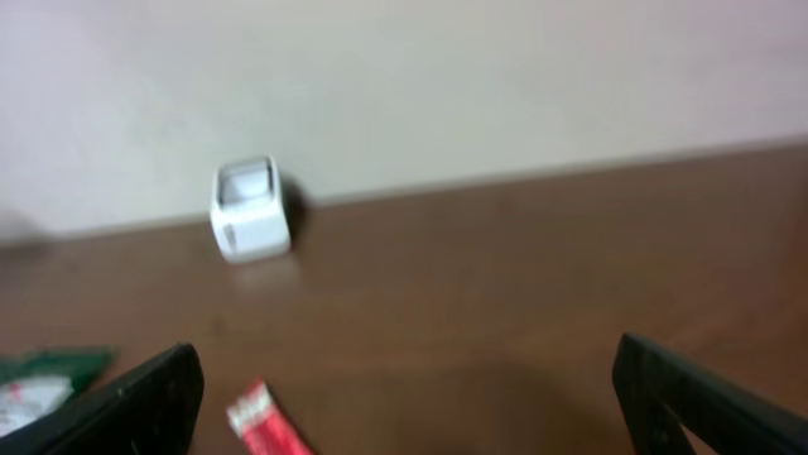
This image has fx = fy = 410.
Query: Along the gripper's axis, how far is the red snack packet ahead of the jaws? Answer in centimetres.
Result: 13.2 cm
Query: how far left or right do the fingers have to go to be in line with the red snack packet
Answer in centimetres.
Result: 10.0 cm left
